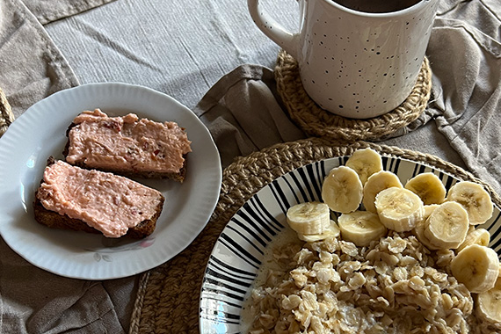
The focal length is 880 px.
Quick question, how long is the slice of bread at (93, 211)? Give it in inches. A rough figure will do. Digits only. 4
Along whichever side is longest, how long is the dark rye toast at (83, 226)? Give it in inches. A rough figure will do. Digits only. 3
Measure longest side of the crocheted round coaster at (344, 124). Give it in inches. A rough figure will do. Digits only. 4
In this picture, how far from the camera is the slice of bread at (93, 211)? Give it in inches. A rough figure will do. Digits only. 25
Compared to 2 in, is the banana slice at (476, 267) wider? No.
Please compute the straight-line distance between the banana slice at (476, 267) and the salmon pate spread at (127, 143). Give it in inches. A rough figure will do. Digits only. 11
